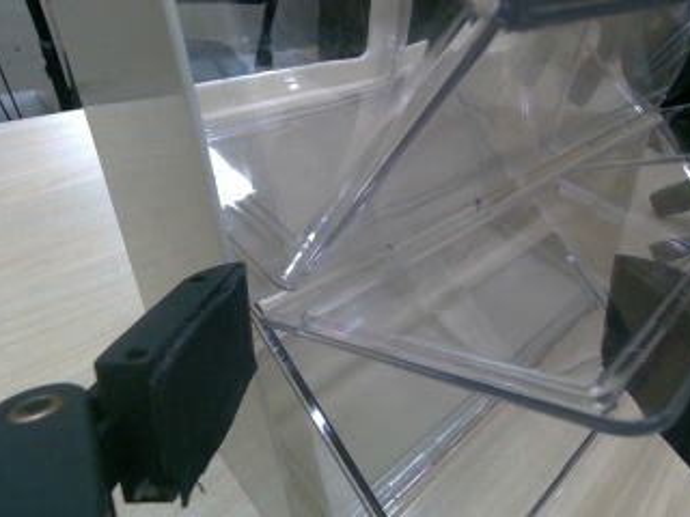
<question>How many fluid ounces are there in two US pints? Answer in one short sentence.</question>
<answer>Two US pints contain 32 US fluid ounces.</answer>
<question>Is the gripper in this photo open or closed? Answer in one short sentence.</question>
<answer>The gripper is open, with a wide gap between its two black fingers.</answer>
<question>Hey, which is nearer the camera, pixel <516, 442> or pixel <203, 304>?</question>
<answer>pixel <203, 304></answer>
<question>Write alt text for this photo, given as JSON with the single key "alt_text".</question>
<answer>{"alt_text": "Close-up of a transparent plastic holder with slanted compartments on a pale wooden surface, with black gripper fingers at the left and right."}</answer>
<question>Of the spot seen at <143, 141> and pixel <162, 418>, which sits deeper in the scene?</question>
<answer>spot seen at <143, 141></answer>
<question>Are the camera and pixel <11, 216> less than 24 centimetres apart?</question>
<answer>no</answer>
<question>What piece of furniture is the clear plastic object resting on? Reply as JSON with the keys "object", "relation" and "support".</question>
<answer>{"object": "clear plastic object", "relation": "on", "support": "light wood-grain table"}</answer>
